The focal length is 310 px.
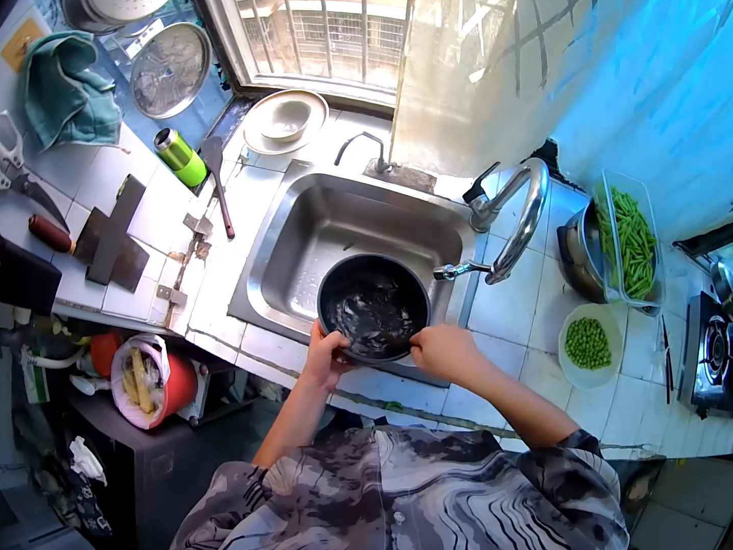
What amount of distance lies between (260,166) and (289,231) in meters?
0.19

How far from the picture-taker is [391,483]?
0.28 metres

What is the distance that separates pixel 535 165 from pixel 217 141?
77.4 centimetres

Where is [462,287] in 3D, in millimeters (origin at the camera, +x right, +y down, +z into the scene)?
(204, 26, 649)

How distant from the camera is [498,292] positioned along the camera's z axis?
25.42 inches

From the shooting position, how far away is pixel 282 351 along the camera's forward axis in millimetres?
628

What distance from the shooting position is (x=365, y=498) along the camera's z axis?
25.0 centimetres

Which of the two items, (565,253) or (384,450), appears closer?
(384,450)

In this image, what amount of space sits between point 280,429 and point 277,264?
444 mm

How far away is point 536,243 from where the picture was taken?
0.67m

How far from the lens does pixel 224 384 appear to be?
0.98m

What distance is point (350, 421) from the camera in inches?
24.61

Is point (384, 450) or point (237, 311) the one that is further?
point (237, 311)

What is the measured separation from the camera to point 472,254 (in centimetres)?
66.2

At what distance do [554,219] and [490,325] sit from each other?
339mm

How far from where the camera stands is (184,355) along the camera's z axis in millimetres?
729

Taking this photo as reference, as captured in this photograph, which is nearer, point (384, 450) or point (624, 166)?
point (384, 450)

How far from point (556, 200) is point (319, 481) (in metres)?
0.82

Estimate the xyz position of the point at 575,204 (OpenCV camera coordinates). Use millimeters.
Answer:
(565, -202, 700)

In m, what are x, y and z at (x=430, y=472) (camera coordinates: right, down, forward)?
(0.065, 0.215, 0.285)

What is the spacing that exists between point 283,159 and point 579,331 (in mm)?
813
